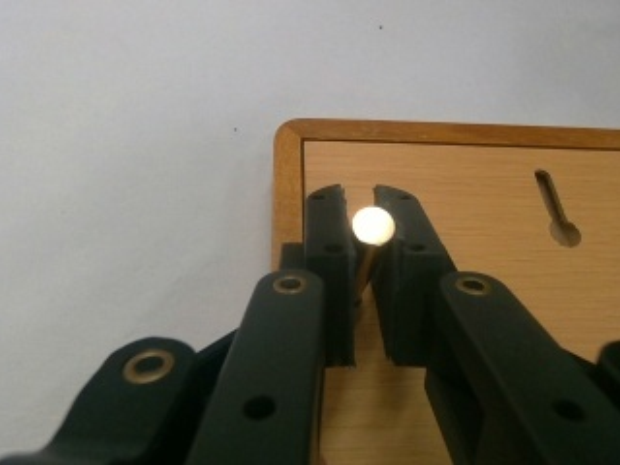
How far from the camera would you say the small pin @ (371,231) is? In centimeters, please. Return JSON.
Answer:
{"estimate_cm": 9}
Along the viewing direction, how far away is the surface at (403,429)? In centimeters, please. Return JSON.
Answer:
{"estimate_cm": 9}
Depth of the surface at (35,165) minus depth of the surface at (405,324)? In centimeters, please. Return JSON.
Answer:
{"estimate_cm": 7}
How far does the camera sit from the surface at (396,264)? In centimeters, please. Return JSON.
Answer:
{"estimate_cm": 8}
